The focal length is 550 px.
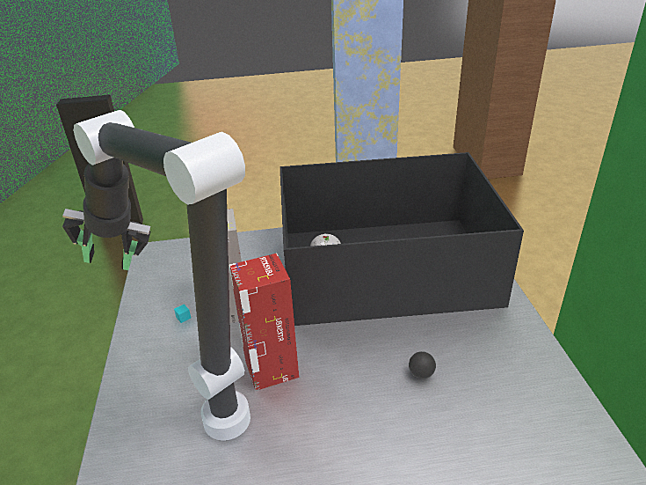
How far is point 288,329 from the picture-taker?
0.825 m

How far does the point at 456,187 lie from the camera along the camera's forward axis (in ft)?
3.939

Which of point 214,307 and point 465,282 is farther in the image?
point 465,282

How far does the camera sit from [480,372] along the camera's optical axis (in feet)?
2.907

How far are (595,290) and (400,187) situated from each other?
0.603 meters

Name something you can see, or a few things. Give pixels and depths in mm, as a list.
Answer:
- box [265, 319]: 798 mm
- ball [422, 364]: 855 mm
- block [182, 313]: 1000 mm

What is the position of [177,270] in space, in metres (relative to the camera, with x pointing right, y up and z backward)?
(-0.303, -0.059, -1.139)

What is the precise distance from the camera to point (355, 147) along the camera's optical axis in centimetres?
252.5

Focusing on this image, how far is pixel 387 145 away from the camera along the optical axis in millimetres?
2543

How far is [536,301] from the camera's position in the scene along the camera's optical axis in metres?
2.426

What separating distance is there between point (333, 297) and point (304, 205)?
29.8 cm

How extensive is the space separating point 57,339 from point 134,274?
146.2cm

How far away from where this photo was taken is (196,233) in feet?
1.842

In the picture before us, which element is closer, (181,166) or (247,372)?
(181,166)

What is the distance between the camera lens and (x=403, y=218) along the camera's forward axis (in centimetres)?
123.5

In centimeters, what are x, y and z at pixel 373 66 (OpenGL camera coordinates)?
(21.6, 74.7, -232.4)

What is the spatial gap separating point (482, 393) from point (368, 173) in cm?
51.1

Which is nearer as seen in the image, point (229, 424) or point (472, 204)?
point (229, 424)
